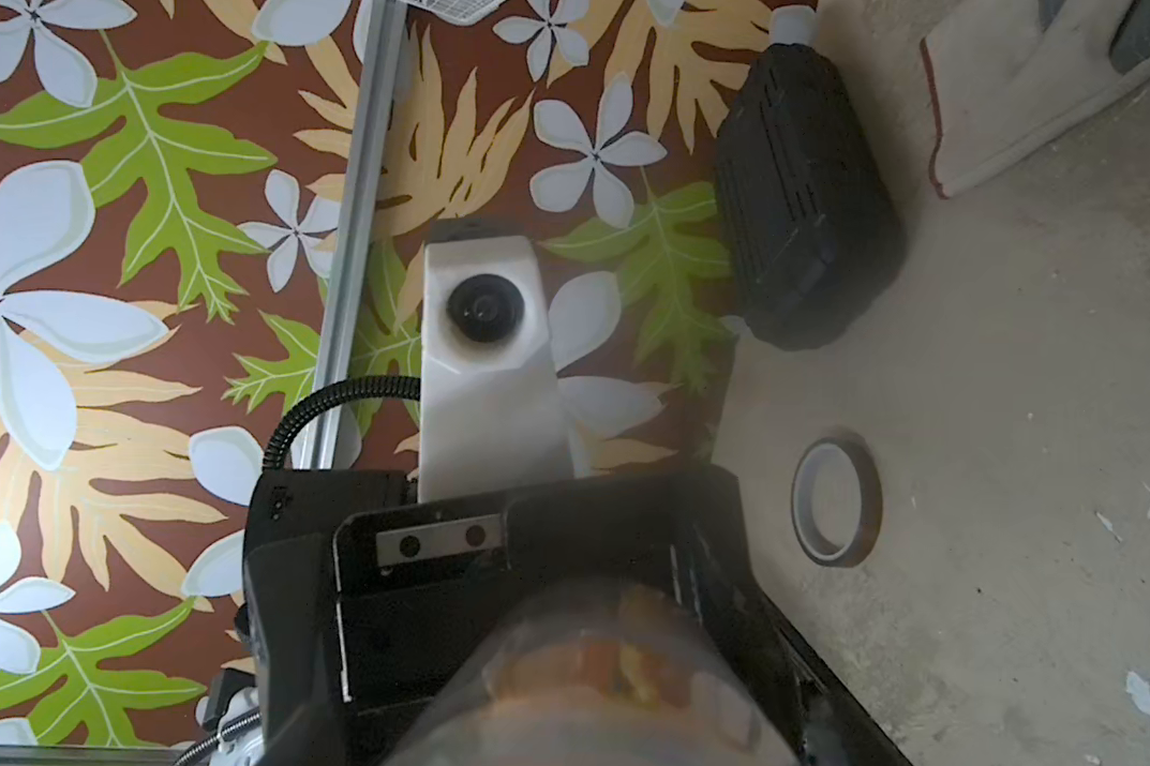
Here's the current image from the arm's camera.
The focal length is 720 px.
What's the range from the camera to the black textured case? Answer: around 21.2 inches
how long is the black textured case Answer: around 9.8 inches
